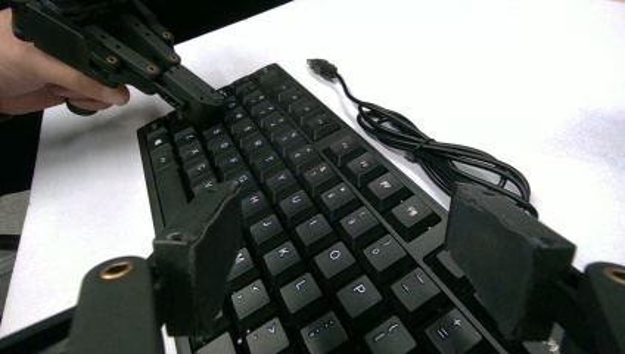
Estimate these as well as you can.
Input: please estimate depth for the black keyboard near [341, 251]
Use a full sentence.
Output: The distance from the camera to the black keyboard near [341, 251] is 5.4 inches.
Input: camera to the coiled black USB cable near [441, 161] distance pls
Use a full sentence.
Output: The picture puts the coiled black USB cable near [441, 161] at a depth of 7.0 inches.
